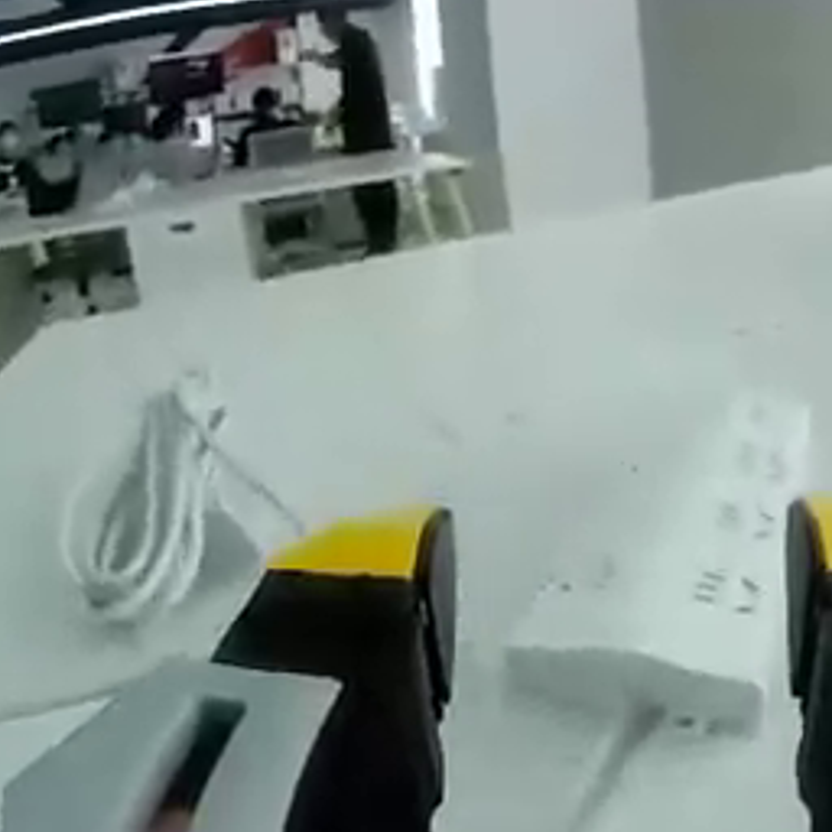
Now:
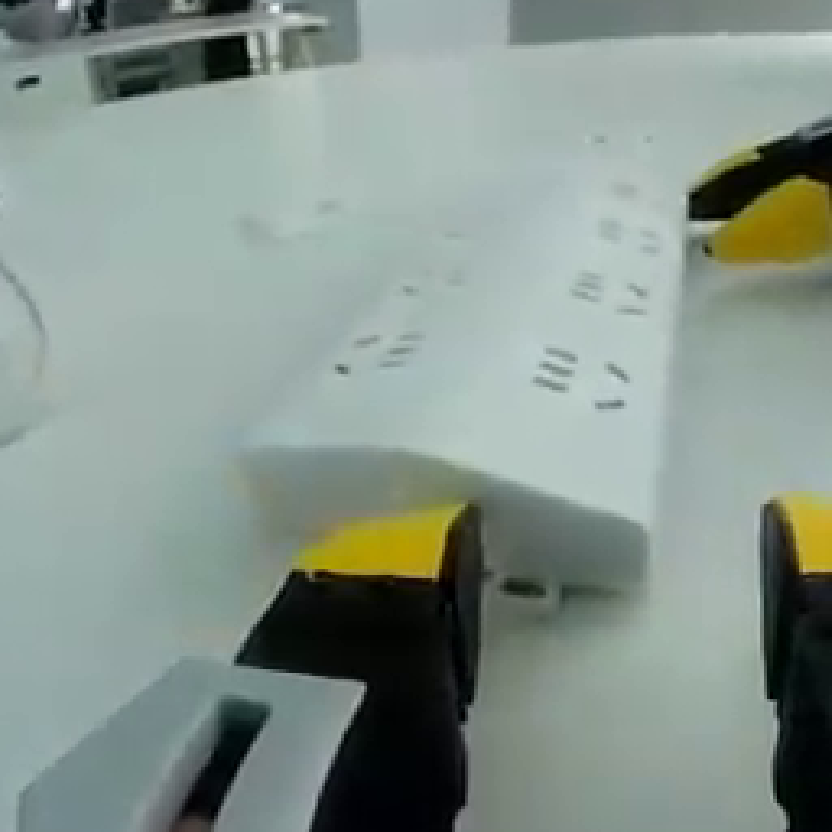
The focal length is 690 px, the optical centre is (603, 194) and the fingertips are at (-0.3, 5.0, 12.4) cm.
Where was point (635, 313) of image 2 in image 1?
[765, 536]
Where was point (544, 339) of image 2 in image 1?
[702, 563]
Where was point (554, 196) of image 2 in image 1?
[707, 423]
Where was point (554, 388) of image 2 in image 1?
[708, 601]
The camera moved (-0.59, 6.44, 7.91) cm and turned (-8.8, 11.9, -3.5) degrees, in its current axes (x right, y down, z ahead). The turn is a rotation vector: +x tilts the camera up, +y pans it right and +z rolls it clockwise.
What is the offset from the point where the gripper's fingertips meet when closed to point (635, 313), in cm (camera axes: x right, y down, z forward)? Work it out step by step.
Same point in image 1: (765, 536)
Lens distortion: too large to triangulate
Estimated depth ~ 19.4 cm
Right of the camera = (x - centre x) * depth / focal length = (635 - 603) * 19.4 / 690 = 0.9 cm
Down from the camera = (y - centre y) * depth / focal length = (313 - 194) * 19.4 / 690 = 3.3 cm
From the fingertips = (right, down, depth) - fingertips = (0.9, 3.3, 19.4) - (-0.3, 5.0, 12.4) = (1.2, -1.7, 7.0) cm
Between the fingers? no
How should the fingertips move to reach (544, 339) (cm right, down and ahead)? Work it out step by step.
Same point in image 1: (702, 563)
Lens distortion: too large to triangulate
Estimated depth ~ 16.8 cm
Right of the camera = (x - centre x) * depth / focal length = (544 - 603) * 16.8 / 690 = -1.4 cm
Down from the camera = (y - centre y) * depth / focal length = (339 - 194) * 16.8 / 690 = 3.5 cm
From the fingertips = (right, down, depth) - fingertips = (-1.4, 3.5, 16.8) - (-0.3, 5.0, 12.4) = (-1.1, -1.5, 4.4) cm
Between the fingers? no
